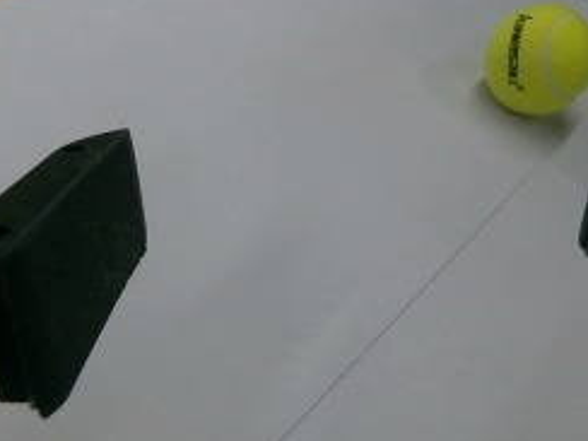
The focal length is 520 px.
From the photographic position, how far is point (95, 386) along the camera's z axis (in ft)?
0.65

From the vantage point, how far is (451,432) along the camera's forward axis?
8.03 inches

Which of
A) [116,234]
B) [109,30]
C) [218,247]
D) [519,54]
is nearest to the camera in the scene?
[116,234]

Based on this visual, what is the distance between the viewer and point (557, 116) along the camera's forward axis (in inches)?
13.30

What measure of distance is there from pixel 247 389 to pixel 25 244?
0.15m

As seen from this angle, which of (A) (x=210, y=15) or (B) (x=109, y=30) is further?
(A) (x=210, y=15)

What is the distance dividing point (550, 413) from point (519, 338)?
0.03 m

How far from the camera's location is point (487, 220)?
0.27m

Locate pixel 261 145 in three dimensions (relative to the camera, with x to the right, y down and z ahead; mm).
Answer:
(-17, -40, 282)

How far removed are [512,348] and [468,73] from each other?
201 mm

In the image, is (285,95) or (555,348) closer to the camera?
(555,348)

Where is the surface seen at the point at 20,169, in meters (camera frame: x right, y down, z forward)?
(-0.127, -0.024, 0.252)

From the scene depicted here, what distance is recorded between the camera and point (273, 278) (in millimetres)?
234

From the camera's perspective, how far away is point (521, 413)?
213 mm

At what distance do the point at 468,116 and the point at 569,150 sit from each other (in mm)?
68

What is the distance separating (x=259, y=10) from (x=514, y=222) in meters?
0.22

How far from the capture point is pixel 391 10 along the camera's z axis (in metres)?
0.38

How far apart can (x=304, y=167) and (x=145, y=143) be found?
0.270 ft

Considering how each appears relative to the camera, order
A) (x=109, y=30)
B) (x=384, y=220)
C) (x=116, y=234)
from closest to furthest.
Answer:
(x=116, y=234) < (x=384, y=220) < (x=109, y=30)

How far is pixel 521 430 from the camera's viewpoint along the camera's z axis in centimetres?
20.9

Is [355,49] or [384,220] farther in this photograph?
[355,49]

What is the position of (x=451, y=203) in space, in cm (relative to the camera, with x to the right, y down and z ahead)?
(8.5, -0.9, 27.6)

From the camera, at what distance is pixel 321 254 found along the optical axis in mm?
246
